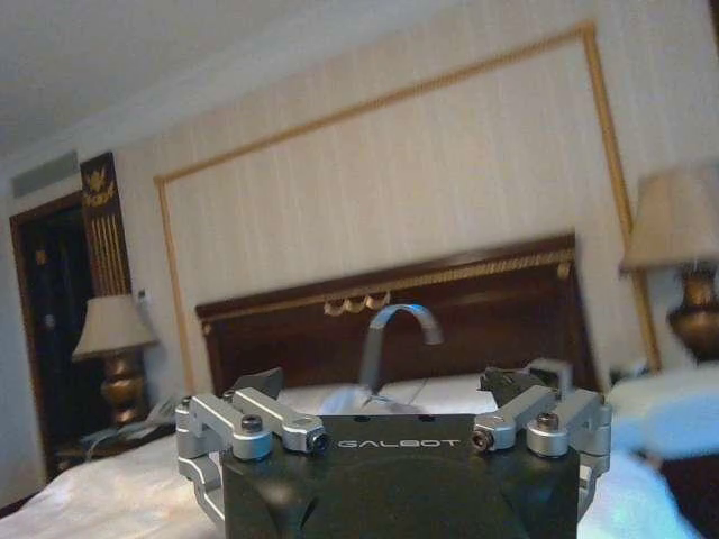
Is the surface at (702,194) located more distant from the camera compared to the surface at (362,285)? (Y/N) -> N
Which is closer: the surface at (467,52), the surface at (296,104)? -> surface at (467,52)
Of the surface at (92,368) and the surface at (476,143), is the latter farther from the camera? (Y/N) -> N
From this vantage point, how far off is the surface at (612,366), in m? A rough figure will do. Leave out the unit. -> 1.7
